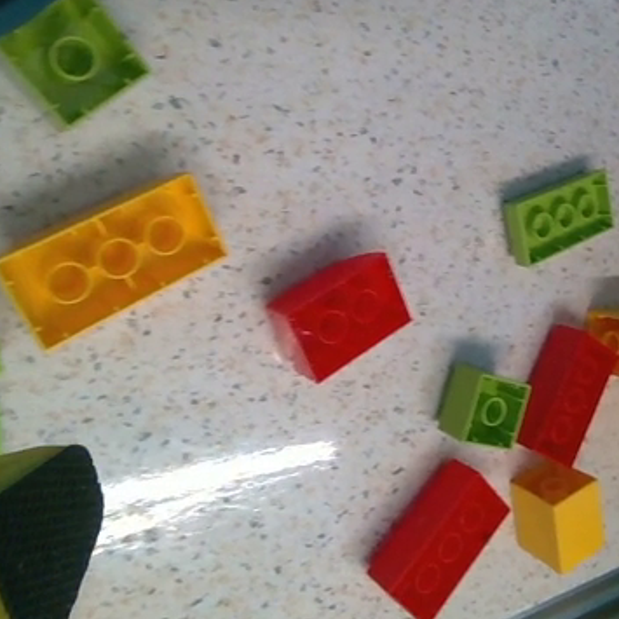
Q1. An arrow drawn on the photo from the red lego at (445, 527) to the green brick at (74, 56) points which way horizontally, right or left?
A1. left

Q2. Suppose an object were set at the exact midpoint of the red lego at (445, 527) and the green brick at (74, 56). Would it show up left of the red lego at (445, 527) in the image?
A2. yes

Q3. A time-of-flight sensor at the camera times light round trips. Which gives the longer round trip: the red lego at (445, 527) or the green brick at (74, 56)?
A3. the red lego

Q4. A horizontal line sweeps up the photo from the bottom edge. Which of the red lego at (445, 527) or the green brick at (74, 56) does it touch first?
A4. the red lego

